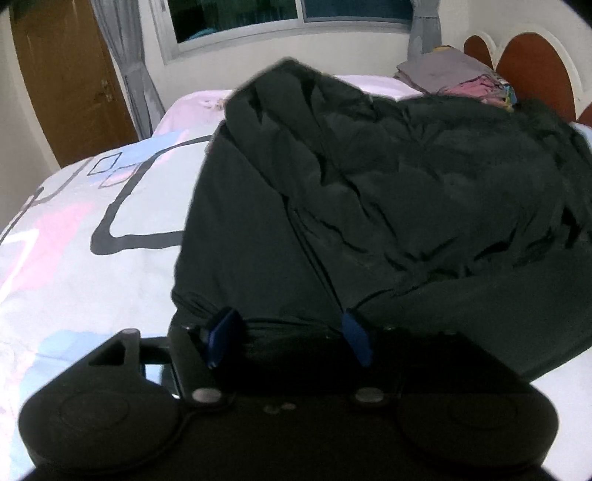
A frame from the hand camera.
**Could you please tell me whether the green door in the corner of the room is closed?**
The door in the corner is brown rather than green, and it appears to be closed.

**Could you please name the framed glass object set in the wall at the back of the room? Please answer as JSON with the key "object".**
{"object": "window"}

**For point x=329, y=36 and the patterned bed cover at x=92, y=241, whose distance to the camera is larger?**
Point x=329, y=36

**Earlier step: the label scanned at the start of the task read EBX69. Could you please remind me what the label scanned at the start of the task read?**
The label scanned at the start of the task read EBX69.

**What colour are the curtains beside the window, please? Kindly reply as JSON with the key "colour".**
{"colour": "grey"}

